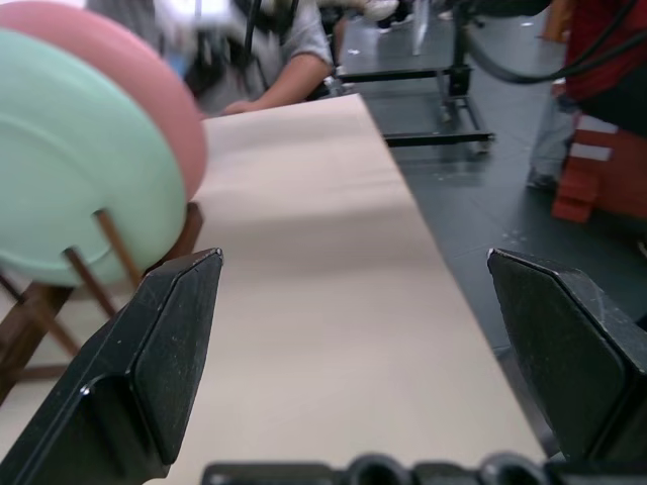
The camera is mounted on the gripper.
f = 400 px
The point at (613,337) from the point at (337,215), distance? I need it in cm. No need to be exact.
Estimated: 33 cm.
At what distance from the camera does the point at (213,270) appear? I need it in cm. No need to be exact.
I'd estimate 10 cm.
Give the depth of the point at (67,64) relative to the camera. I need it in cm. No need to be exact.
The camera is 22 cm from the point at (67,64).
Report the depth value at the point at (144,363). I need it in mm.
I'd say 61 mm.
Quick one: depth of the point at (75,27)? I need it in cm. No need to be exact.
Close to 27 cm.
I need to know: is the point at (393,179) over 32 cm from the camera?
Yep
